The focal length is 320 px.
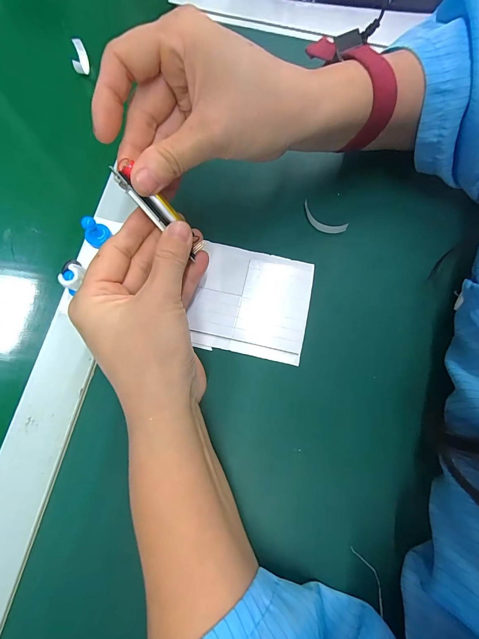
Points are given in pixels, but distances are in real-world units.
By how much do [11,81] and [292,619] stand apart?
34.45 inches

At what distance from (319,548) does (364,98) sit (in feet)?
0.89

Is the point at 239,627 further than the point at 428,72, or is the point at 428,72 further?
the point at 428,72

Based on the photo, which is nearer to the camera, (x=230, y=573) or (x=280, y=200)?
(x=230, y=573)

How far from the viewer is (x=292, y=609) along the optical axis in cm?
15.5

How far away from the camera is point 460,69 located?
7.71 inches

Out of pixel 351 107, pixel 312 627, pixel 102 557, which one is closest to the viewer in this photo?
pixel 312 627

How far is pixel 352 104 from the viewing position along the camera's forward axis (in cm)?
18.2

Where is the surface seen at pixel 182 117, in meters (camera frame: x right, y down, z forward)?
(-0.034, -0.122, 0.192)

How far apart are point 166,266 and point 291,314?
99 mm

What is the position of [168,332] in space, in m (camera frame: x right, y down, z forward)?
(-0.036, 0.007, 0.161)

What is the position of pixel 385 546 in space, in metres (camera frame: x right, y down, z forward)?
(0.090, 0.141, 0.195)

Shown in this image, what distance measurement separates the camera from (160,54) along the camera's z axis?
15.5 cm

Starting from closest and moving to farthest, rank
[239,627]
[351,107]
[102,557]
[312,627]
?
[239,627] < [312,627] < [351,107] < [102,557]

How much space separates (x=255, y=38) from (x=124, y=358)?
0.35 metres

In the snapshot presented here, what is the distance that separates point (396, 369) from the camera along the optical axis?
224 millimetres

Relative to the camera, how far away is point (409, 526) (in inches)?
7.84

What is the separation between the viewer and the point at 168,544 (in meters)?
0.14

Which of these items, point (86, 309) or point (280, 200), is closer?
point (86, 309)

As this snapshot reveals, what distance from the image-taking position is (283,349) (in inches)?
8.86

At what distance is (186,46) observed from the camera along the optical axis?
0.15 meters

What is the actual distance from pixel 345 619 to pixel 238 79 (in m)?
0.29

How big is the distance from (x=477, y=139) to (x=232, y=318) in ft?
0.67
